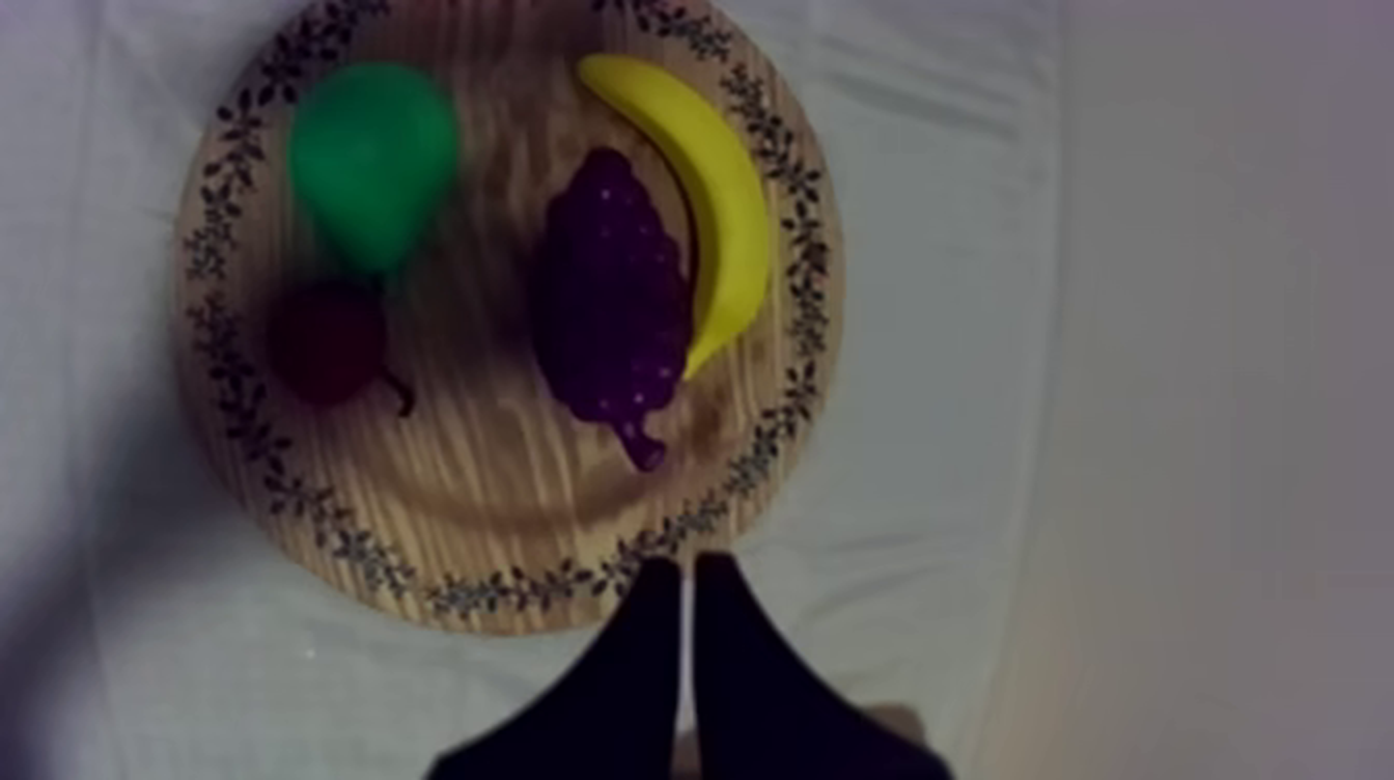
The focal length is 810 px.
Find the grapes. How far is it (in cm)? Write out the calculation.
Location: (610, 299)
Opposite edges: (610, 150), (610, 428)
Size in pixels = 428 - 150 = 278 px
Real size: about 11.6 cm
Distance = focal length * real size / size in pixels = 810 * 11.6 / 278 = 33.8 cm
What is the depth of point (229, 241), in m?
0.267
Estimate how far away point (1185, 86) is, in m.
0.405
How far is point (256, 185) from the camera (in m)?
0.269
